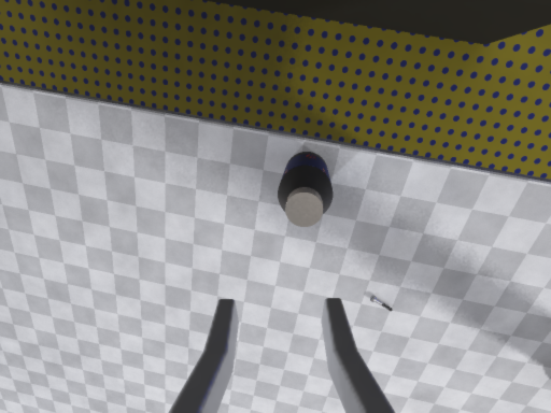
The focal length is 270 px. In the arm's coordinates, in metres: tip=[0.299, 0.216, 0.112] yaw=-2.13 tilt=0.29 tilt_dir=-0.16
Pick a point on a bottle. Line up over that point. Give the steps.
Bottle: at (305, 187)
Spot straight below the gripper: (293, 216)
Gap right in the picture ≈ 0.008 m
Gap up in the picture ≈ 0.021 m
Picture right, in the arm's axes = (cos(yaw), sin(yaw)) = (cos(-2.13), sin(-2.13)) = (-0.531, -0.848)
Picture up, in the arm's axes = (-sin(yaw), cos(yaw)) = (0.848, -0.531)
Move = gap right × picture right + gap up × picture up = 0.008 × (-0.531, -0.848) + 0.021 × (0.848, -0.531) = (0.014, -0.018) m
Target = tip + move = (0.299, 0.216) + (0.014, -0.018) = (0.313, 0.198) m
Length of the move = √(0.014² + (-0.018)²) = 0.023 m
Lined up to begin with (within 0.02 m)? 0.023 ≥ 0.02, so no
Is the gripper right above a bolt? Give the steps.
Bolt: at (379, 302)
Spot straight below the gripper: (293, 216)
Gap right in the picture ≈ 0.113 m
Gap up in the picture ≈ -0.176 m
Picture right, in the arm's axes = (cos(yaw), sin(yaw)) = (cos(-2.13), sin(-2.13)) = (-0.531, -0.848)
Picture up, in the arm's axes = (-sin(yaw), cos(yaw)) = (0.848, -0.531)
Move = gap right × picture right + gap up × picture up = 0.113 × (-0.531, -0.848) + (-0.176) × (0.848, -0.531) = (-0.209, -0.002) m
Target = tip + move = (0.299, 0.216) + (-0.209, -0.002) = (0.090, 0.214) m
Length of the move = √((-0.209)² + (-0.002)²) = 0.209 m
Lined up (within 0.02 m)? 0.209 ≥ 0.02, so no
